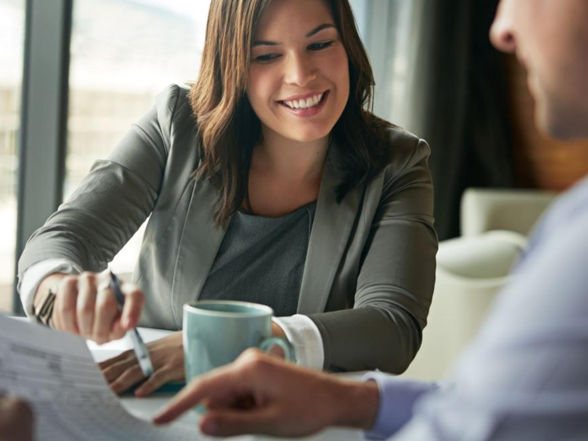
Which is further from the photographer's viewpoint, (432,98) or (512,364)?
(432,98)

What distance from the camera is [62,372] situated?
799 millimetres

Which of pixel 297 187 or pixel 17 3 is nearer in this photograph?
pixel 297 187

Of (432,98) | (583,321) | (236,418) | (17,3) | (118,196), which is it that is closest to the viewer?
(583,321)

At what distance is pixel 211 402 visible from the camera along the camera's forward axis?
726 mm

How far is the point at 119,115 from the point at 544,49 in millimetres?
2664

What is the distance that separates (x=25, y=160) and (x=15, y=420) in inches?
80.3

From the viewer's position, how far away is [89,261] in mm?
1359

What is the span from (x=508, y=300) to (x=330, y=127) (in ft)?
3.57

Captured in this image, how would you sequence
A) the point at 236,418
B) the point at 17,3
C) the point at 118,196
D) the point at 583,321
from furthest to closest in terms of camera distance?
the point at 17,3
the point at 118,196
the point at 236,418
the point at 583,321

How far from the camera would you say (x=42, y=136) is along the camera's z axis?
250 centimetres

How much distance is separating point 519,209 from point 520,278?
11.7 ft

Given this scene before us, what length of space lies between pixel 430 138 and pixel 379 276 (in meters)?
2.97

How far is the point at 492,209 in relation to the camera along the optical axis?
150 inches

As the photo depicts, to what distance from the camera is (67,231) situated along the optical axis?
134 cm

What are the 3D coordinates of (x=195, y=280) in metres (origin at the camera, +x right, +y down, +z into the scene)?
(-0.18, 0.11, 1.45)

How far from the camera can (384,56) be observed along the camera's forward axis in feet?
13.4

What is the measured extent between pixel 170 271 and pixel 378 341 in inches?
19.4

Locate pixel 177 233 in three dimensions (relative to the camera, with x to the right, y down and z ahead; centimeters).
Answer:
(-22, 3, 149)

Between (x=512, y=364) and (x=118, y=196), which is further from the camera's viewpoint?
(x=118, y=196)

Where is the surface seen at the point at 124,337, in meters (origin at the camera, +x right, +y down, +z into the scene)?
(-0.24, 0.17, 1.10)

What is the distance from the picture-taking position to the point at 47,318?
42.4 inches

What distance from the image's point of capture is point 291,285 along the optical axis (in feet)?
4.84
